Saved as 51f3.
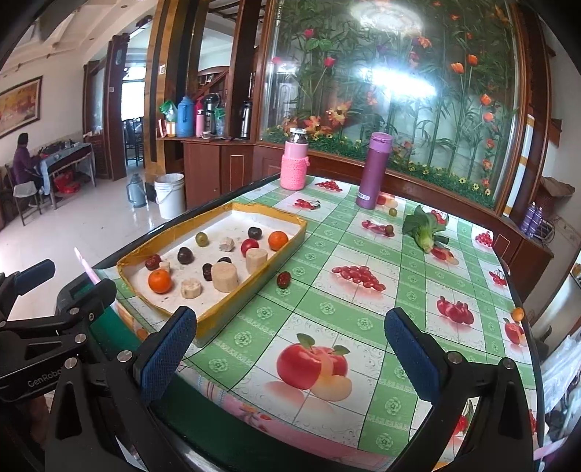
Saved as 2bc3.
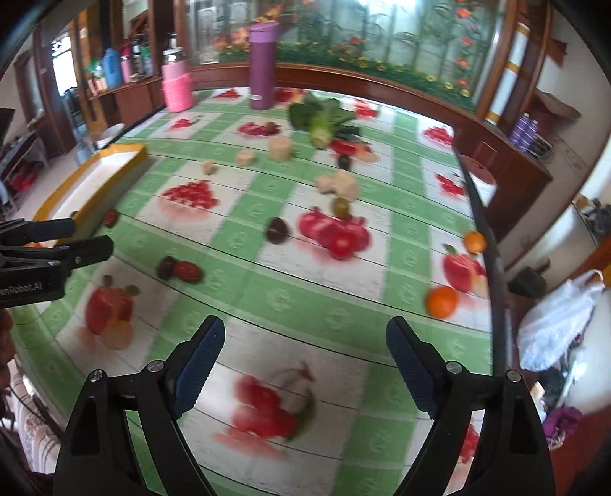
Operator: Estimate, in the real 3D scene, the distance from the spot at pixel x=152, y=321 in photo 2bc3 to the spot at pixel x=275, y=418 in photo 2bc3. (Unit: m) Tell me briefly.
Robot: Straight line: 0.146 meters.
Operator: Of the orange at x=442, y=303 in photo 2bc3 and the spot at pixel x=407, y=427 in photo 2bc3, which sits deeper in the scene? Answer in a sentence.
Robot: The orange at x=442, y=303 in photo 2bc3 is further.
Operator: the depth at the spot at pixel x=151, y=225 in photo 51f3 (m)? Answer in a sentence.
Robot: It's 1.788 meters away.
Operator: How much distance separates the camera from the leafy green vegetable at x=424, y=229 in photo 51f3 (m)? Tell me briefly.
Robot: Somewhere near 0.469 meters.
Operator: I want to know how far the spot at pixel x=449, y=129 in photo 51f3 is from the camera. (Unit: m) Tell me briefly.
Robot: 1.035 meters, roughly.
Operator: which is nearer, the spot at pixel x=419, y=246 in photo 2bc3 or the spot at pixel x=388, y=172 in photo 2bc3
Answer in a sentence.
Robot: It's the spot at pixel x=419, y=246 in photo 2bc3.
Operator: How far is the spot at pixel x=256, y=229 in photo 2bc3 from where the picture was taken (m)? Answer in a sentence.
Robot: It's roughly 0.263 meters from the lens.
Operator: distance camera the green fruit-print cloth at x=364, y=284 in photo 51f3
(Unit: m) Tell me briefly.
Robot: About 0.349 meters from the camera.
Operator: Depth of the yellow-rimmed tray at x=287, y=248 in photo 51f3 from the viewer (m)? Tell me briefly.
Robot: 0.350 meters or so.
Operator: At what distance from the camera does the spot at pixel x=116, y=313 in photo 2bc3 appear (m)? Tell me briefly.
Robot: Somewhere near 0.185 meters.
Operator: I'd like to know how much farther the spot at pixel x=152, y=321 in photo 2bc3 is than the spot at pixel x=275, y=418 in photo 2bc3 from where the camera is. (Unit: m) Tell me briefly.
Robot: Approximately 0.034 meters.
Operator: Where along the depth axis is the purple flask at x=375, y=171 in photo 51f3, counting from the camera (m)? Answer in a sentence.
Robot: It's 0.574 meters away.
